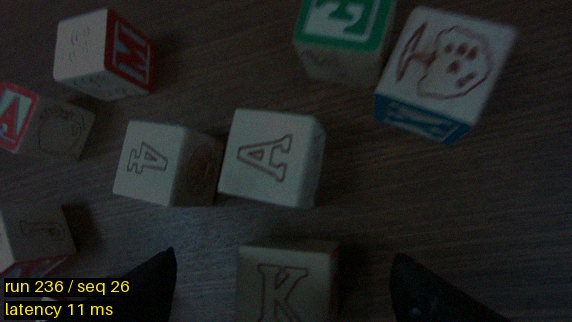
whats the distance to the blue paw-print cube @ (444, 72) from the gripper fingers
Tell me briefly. The blue paw-print cube @ (444, 72) is 78 mm away.
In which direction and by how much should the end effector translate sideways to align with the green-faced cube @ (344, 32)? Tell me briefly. 21 mm to the right or so.
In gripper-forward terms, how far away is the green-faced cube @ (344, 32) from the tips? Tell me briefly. 34 mm forward.
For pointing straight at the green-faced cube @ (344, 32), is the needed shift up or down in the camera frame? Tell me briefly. Go up.
